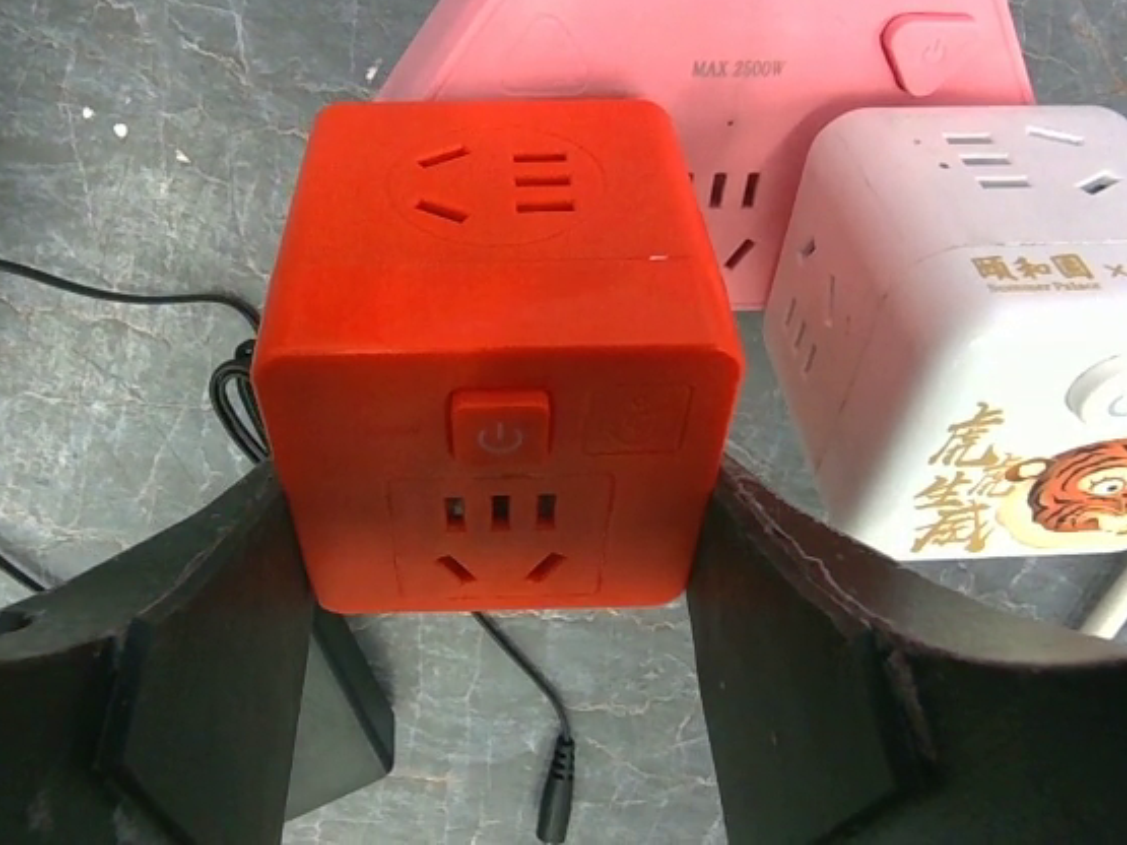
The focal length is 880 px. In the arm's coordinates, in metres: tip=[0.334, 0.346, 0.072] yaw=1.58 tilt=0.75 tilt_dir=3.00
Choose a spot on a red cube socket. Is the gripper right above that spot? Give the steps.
Red cube socket: pixel (502, 362)
Going straight down, the gripper lands at: (504, 458)
Offset right in the image ~ -0.006 m
Offset up in the image ~ 0.024 m
Image right, in the arm's axes = (cos(yaw), sin(yaw)) = (cos(1.58), sin(1.58)) = (-0.009, 1.000)
Image up, in the arm's axes = (-sin(yaw), cos(yaw)) = (-1.000, -0.009)
Move = offset right * image right + offset up * image up = -0.006 * (-0.009, 1.000) + 0.024 * (-1.000, -0.009) = (-0.024, -0.006) m
New position = tip + move = (0.334, 0.346) + (-0.024, -0.006) = (0.310, 0.340) m
Length of the move = sqrt((-0.024)**2 + (-0.006)**2) = 0.025 m
Lined up (within 0.02 m)? 0.025 >= 0.02, so no
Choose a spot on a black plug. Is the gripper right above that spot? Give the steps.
Black plug: pixel (557, 793)
Going straight down, the gripper lands at: (504, 458)
Offset right in the image ~ 0.022 m
Offset up in the image ~ -0.107 m
Image right, in the arm's axes = (cos(yaw), sin(yaw)) = (cos(1.58), sin(1.58)) = (-0.009, 1.000)
Image up, in the arm's axes = (-sin(yaw), cos(yaw)) = (-1.000, -0.009)
Move = offset right * image right + offset up * image up = 0.022 * (-0.009, 1.000) + (-0.107) * (-1.000, -0.009) = (0.107, 0.023) m
New position = tip + move = (0.334, 0.346) + (0.107, 0.023) = (0.441, 0.369) m
Length of the move = sqrt(0.107**2 + 0.023**2) = 0.109 m
Lined up (within 0.02 m)? 0.109 >= 0.02, so no
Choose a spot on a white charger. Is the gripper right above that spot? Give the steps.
White charger: pixel (1040, 328)
Going straight down, the gripper lands at: (504, 458)
Offset right in the image ~ 0.060 m
Offset up in the image ~ 0.026 m
Image right, in the arm's axes = (cos(yaw), sin(yaw)) = (cos(1.58), sin(1.58)) = (-0.009, 1.000)
Image up, in the arm's axes = (-sin(yaw), cos(yaw)) = (-1.000, -0.009)
Move = offset right * image right + offset up * image up = 0.060 * (-0.009, 1.000) + 0.026 * (-1.000, -0.009) = (-0.027, 0.060) m
New position = tip + move = (0.334, 0.346) + (-0.027, 0.060) = (0.307, 0.406) m
Length of the move = sqrt((-0.027)**2 + 0.060**2) = 0.066 m
Lined up (within 0.02 m)? 0.066 >= 0.02, so no
